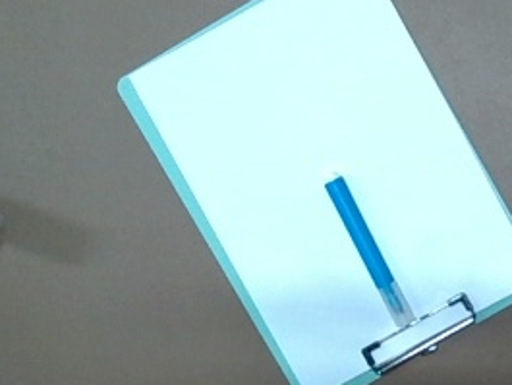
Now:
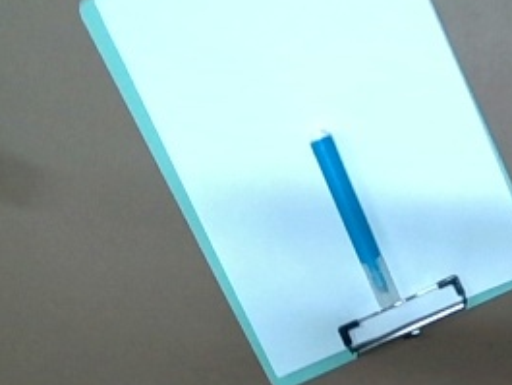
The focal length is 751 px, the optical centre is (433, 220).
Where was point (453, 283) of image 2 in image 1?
[461, 300]
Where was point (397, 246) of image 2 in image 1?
[408, 271]
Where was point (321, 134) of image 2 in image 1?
[333, 176]
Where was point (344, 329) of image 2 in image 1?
[367, 351]
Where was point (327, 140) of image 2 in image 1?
[339, 180]
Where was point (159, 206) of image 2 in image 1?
[194, 253]
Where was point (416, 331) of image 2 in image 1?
[432, 347]
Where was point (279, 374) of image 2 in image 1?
out of view
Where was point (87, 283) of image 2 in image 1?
[134, 328]
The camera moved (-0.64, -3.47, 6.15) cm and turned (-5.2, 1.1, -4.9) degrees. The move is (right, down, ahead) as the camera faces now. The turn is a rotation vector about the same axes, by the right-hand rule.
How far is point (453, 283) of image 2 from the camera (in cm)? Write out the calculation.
Same point in image 1: (461, 300)
Lens distortion: small
Without the rotation = (461, 300) rotated by (5.2, -1.1, 4.9) degrees = (442, 233)
Disparity in y = 233 - 283 = -50 px
Pixels from centre = 233 - 220 = 13 px
Depth = (focal length · move down - pixels from centre · move ahead) / disparity = (751 · (-3.47) - 13 · 6.15) / (-50) = (-2605.97 - 79.95) / (-50) = -2685.92 / (-50) = 53.7 cm
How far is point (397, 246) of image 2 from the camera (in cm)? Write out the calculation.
Same point in image 1: (408, 271)
Lens distortion: small
Without the rotation = (408, 271) rotated by (5.2, -1.1, 4.9) degrees = (392, 200)
Disparity in y = 200 - 246 = -46 px
Pixels from centre = 200 - 220 = -20 px
Depth = (focal length · move down - pixels from centre · move ahead) / disparity = (751 · (-3.47) - (-20) · 6.15) / (-46) = (-2605.97 - (-123)) / (-46) = -2482.97 / (-46) = 54.0 cm
